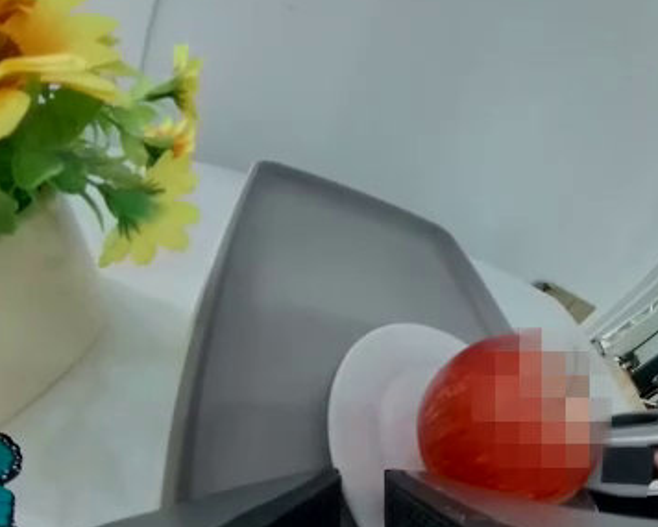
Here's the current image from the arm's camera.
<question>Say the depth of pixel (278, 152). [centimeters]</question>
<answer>43.6 centimeters</answer>
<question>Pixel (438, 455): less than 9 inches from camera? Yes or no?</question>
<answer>yes</answer>
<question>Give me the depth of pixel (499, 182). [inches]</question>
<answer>20.7 inches</answer>
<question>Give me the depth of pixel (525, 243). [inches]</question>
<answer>25.2 inches</answer>
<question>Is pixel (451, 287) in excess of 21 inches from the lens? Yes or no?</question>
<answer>no</answer>
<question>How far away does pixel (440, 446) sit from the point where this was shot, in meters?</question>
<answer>0.096 meters</answer>
